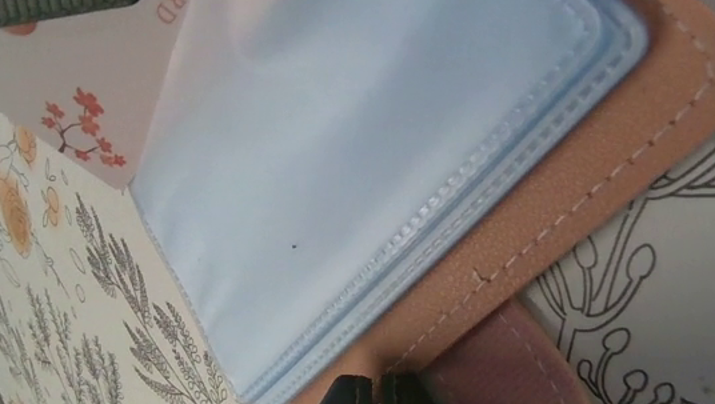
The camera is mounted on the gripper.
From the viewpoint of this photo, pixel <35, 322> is 227 mm away.
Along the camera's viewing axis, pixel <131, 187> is 129 mm out.
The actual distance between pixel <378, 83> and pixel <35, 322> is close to 207 mm.
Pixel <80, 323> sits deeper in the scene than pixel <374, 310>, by 107 mm.
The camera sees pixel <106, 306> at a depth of 176 mm.
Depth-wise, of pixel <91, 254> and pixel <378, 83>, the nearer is pixel <378, 83>.
